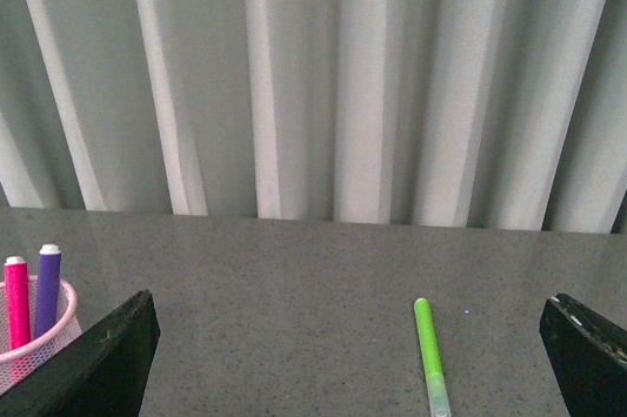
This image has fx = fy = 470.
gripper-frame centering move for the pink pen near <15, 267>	left by 23.0 cm, down by 15.3 cm
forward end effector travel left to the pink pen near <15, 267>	20.8 cm
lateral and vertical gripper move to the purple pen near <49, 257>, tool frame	left by 20.2 cm, down by 14.5 cm
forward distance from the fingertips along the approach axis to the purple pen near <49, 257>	21.0 cm
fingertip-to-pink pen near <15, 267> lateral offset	left by 23.0 cm
